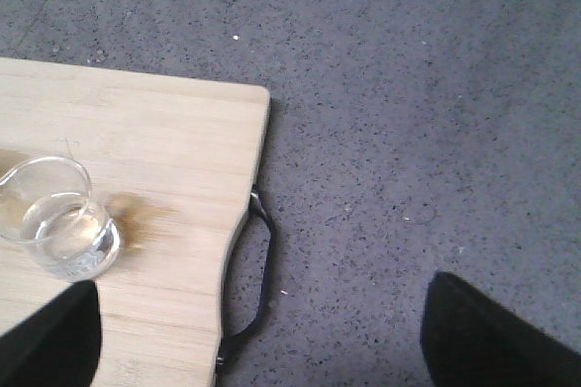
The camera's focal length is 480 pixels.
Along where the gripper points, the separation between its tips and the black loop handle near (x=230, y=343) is 115 millimeters.
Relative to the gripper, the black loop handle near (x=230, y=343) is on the left.
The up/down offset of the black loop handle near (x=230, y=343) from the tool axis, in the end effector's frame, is 103 millimeters down.
